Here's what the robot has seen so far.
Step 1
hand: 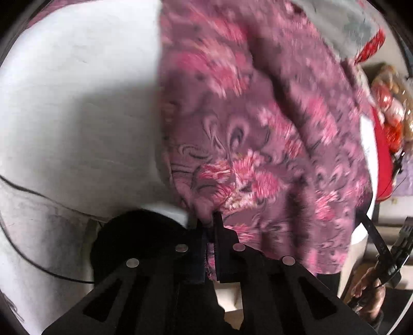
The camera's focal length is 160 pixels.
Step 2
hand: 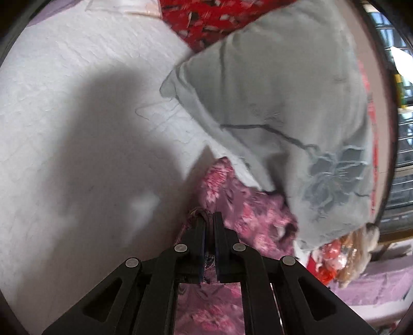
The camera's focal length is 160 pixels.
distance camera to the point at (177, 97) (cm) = 27.2
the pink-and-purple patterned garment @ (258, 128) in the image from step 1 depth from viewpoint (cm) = 15.9
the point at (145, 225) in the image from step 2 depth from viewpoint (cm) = 21.8
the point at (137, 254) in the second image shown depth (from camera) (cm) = 20.2
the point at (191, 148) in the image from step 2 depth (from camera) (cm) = 28.8
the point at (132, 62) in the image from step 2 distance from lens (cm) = 20.5
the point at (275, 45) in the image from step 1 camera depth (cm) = 14.2
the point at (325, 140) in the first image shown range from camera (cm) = 16.0
